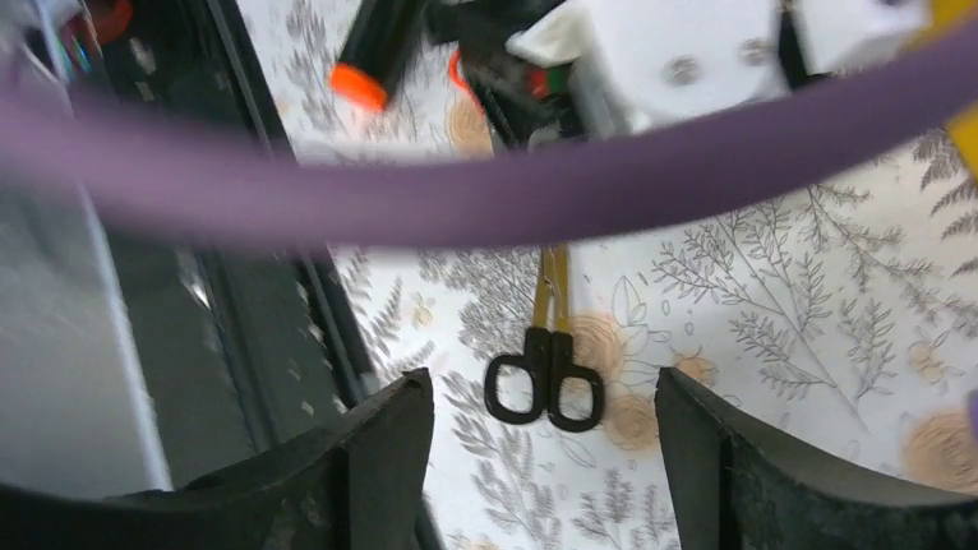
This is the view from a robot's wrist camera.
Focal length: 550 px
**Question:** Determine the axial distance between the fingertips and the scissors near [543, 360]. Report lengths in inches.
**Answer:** 3.0 inches

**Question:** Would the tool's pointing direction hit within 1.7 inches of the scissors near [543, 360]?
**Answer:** nope

